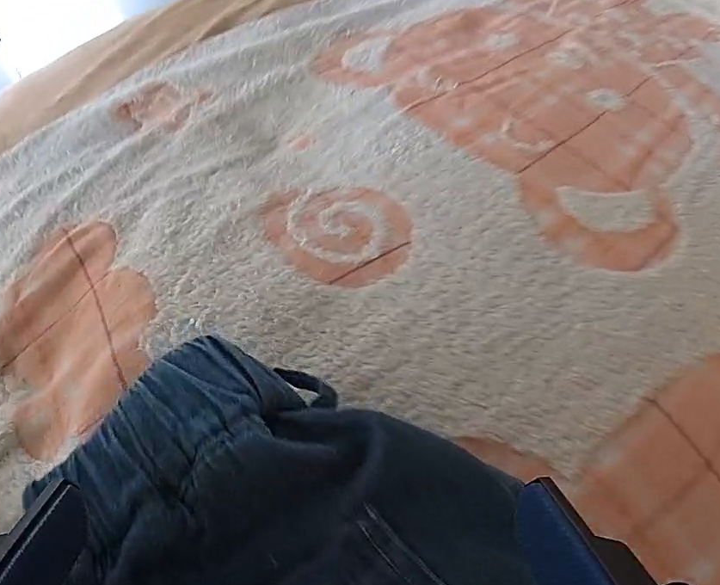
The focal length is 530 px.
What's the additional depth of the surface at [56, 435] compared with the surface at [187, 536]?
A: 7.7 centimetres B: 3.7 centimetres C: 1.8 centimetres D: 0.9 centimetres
A: 7.7 centimetres
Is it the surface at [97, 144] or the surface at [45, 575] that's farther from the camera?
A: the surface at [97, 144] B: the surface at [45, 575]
A: the surface at [97, 144]
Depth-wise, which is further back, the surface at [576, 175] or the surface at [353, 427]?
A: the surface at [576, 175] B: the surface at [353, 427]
A: the surface at [576, 175]
